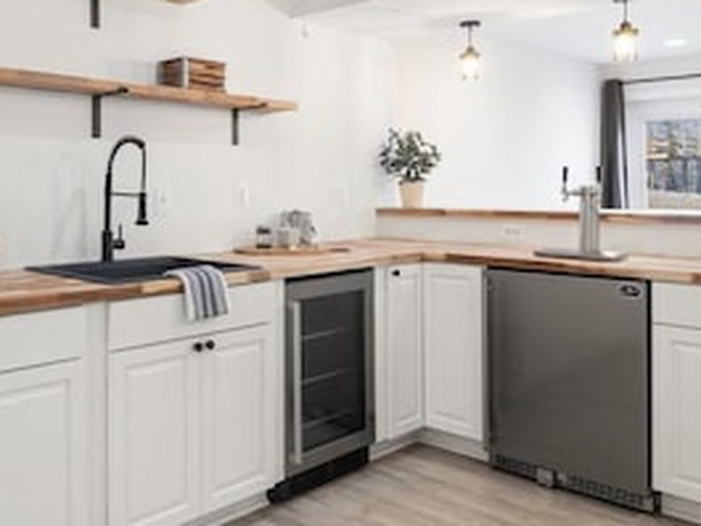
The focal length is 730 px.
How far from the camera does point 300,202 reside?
3.86 metres

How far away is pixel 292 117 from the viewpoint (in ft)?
12.4

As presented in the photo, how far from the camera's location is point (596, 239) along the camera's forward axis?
3.54 m

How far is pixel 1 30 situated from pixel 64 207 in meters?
0.70

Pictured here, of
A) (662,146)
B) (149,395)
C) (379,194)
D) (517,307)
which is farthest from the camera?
(662,146)

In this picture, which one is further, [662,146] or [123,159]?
[662,146]

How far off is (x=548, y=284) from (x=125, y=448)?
184cm

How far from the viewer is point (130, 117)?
289 cm

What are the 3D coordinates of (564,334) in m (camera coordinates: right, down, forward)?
(0.79, 0.27, 3.23)

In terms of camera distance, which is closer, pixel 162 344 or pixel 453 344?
pixel 162 344

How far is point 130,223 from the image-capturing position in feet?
9.55

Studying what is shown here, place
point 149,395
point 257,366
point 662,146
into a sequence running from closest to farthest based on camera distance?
point 149,395
point 257,366
point 662,146

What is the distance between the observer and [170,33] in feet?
10.1

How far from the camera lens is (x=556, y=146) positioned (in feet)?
23.9

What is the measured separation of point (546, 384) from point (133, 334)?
5.87ft

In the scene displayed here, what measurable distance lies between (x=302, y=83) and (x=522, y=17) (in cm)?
123

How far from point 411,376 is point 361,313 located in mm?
488

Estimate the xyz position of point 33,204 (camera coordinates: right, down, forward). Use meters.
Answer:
(-1.18, -0.21, 2.52)

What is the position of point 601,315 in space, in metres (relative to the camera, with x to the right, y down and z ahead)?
(0.91, 0.19, 3.15)

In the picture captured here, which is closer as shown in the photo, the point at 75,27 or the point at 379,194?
the point at 75,27

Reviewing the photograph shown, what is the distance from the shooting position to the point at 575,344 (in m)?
3.21

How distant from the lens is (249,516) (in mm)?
2803

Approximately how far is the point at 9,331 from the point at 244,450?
110cm
